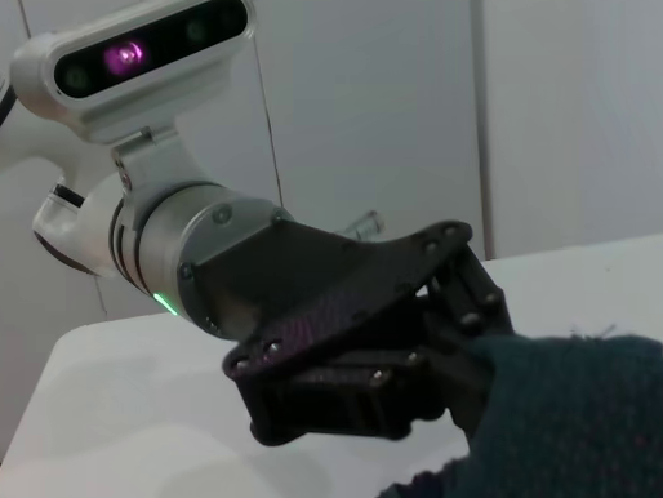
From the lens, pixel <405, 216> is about 120.1 centimeters away.
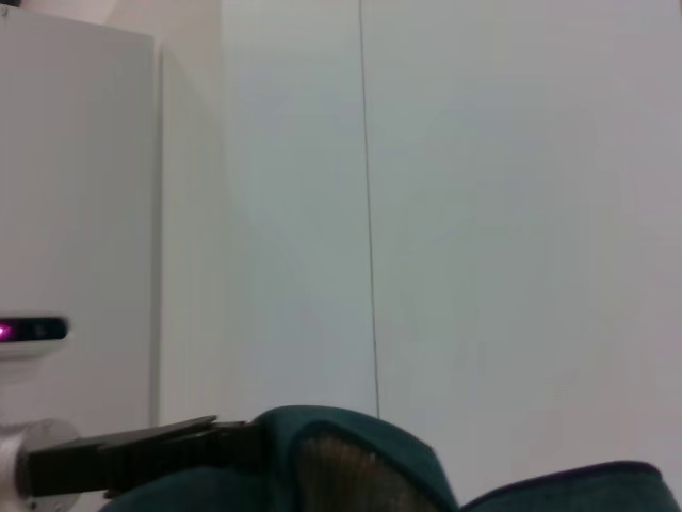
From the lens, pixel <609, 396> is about 45.8 centimeters away.
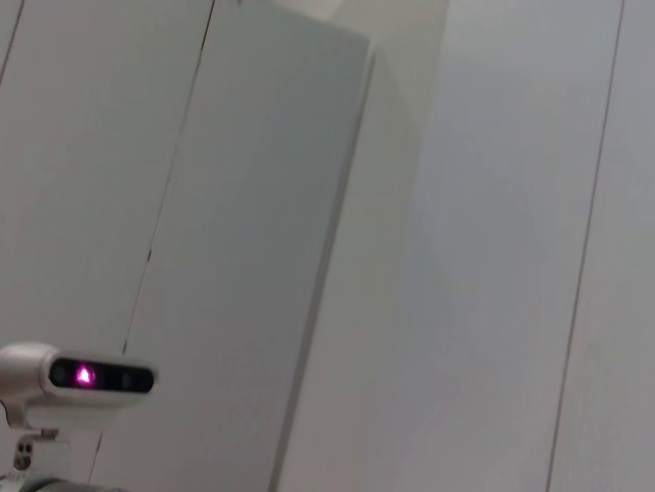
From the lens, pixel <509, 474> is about 56.1 centimeters away.
